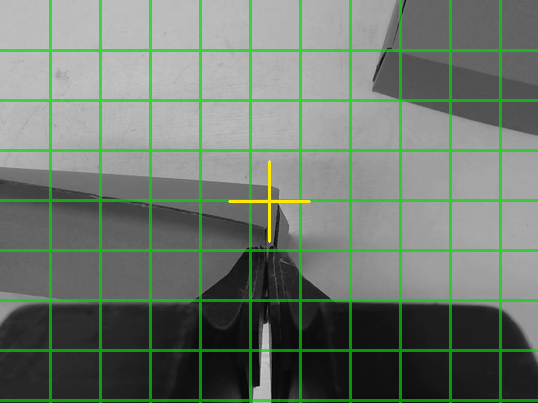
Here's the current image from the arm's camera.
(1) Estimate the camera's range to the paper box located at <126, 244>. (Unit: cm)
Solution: 17.9 cm
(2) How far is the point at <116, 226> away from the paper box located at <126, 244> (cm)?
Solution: 1.2 cm
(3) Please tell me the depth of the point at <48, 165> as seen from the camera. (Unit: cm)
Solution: 38.7 cm
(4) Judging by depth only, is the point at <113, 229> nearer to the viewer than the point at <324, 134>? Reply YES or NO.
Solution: YES
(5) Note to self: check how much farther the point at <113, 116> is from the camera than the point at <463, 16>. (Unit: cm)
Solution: 8.7 cm
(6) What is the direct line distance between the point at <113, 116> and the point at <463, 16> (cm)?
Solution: 38.2 cm
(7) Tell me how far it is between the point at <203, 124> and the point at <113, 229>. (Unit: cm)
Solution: 22.2 cm
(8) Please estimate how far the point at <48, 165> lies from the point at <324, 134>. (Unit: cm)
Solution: 32.5 cm
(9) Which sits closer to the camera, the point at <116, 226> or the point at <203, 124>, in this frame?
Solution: The point at <116, 226>
